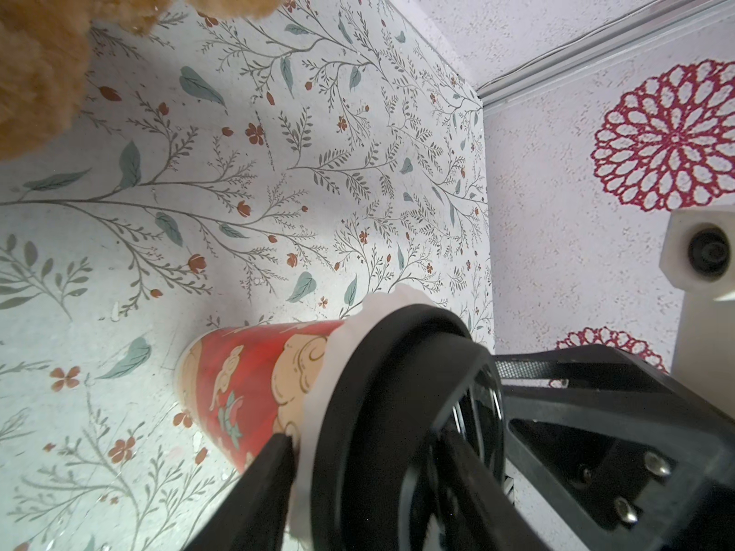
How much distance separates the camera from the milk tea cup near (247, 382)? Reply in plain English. From the lens, the milk tea cup near (247, 382) is about 4.9 inches away.
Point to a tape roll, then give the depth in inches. I can't tell, because I don't see any tape roll.
